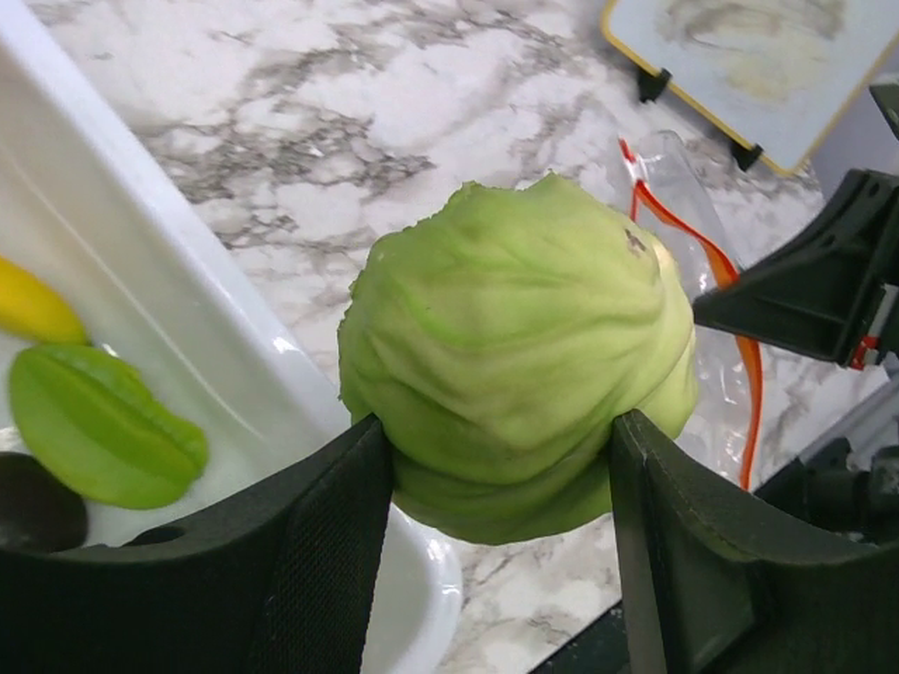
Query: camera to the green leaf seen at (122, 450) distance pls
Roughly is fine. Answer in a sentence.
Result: Seen from the camera, the green leaf seen at (122, 450) lies at a depth of 11 in.
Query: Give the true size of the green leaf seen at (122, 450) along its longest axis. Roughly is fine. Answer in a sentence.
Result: From one end to the other, the green leaf seen at (122, 450) is roughly 4 in.
